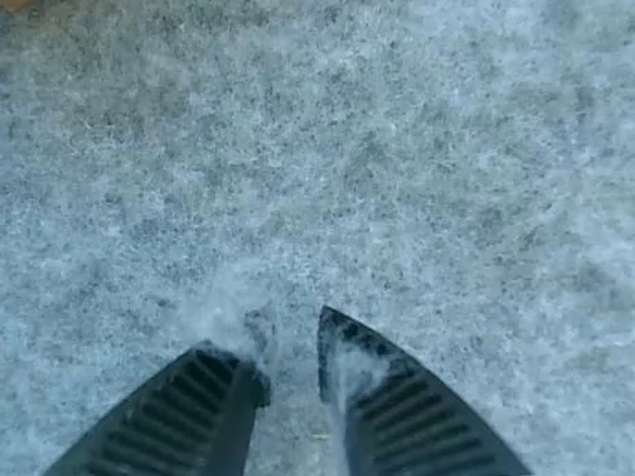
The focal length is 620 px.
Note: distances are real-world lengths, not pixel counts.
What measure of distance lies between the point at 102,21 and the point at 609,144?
0.369 feet

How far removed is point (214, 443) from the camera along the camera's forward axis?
9.7 centimetres

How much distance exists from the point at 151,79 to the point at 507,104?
7.7 cm

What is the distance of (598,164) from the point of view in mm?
132

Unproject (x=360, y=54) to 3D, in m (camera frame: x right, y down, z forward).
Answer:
(0.009, -0.040, 0.135)

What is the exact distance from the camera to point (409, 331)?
0.132m

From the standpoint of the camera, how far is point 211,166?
135mm

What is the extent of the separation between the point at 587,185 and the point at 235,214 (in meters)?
0.074

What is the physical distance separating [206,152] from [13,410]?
70 mm

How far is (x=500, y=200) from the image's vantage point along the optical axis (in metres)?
0.132

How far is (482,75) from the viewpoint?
0.134m

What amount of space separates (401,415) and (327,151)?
0.059m

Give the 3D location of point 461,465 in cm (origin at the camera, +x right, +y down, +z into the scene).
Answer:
(2.1, 3.3, 9.1)

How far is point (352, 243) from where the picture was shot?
0.437ft

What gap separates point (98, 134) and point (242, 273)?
0.045 m

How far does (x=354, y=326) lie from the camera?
0.401ft

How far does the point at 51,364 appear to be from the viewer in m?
0.135

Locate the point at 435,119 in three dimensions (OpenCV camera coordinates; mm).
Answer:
(25, -25, 134)
